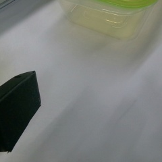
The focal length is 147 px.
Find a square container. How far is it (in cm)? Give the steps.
Pixel: (113, 17)
Endpoints: (69, 19), (148, 19)
Apparent size = 148 - 69 = 79 px
Physical size ≈ 9.2 cm
Distance from the camera = focal length · physical size / apparent size = 147 · 9.2 / 79 = 17.1 cm
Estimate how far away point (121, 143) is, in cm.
11.3
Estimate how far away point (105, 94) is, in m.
0.132
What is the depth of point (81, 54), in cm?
15.3
